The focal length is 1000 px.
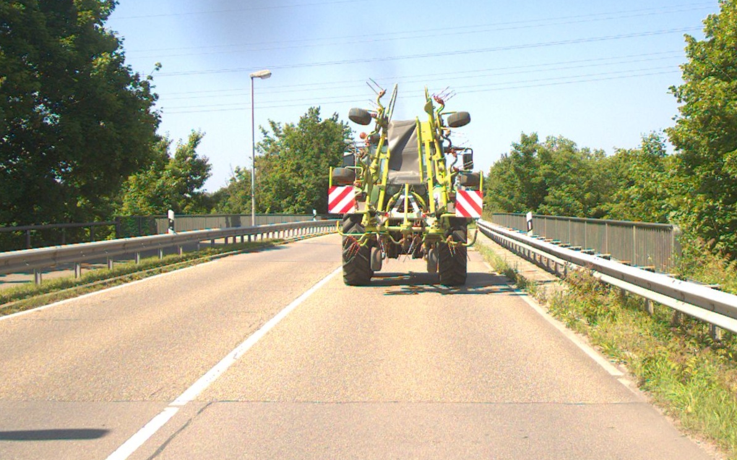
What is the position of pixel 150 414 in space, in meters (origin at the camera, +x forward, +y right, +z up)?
(7.09, -1.51, -1.22)

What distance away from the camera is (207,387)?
8126 millimetres

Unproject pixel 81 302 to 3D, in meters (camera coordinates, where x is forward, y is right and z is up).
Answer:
(15.04, -4.23, -1.02)

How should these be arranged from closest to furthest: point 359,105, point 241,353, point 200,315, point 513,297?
point 241,353 → point 200,315 → point 513,297 → point 359,105

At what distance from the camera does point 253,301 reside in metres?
15.0

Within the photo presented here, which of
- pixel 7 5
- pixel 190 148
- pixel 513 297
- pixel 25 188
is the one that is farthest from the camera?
pixel 190 148

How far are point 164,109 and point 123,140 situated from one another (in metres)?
1.82

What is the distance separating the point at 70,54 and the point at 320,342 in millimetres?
20477

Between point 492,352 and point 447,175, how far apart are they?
271 inches

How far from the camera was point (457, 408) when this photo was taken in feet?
23.7

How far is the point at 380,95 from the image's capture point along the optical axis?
55.0ft

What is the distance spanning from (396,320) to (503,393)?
4.73 meters

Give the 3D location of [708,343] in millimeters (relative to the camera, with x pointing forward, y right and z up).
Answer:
(8351, 2877, -921)

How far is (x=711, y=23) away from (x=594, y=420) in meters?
13.5

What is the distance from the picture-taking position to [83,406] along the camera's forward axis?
24.1ft

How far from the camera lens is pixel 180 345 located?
10.3 metres

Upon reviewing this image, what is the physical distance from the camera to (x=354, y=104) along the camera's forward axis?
1677cm

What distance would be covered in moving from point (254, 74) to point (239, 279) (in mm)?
20842

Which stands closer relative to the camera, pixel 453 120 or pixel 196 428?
pixel 196 428

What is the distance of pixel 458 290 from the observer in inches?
668

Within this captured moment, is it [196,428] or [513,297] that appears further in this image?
[513,297]

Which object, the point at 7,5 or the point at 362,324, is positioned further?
the point at 7,5

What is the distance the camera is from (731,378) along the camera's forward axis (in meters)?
7.72
